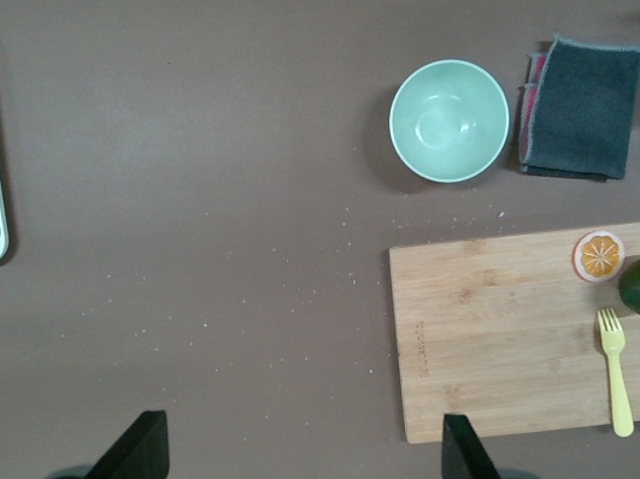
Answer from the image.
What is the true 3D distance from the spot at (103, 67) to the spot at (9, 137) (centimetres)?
13.6
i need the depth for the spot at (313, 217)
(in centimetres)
53.5
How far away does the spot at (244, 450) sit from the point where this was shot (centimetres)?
57.1
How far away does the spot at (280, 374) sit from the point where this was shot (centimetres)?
55.7
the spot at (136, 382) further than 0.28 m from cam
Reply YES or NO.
YES.
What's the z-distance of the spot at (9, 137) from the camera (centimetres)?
54.7
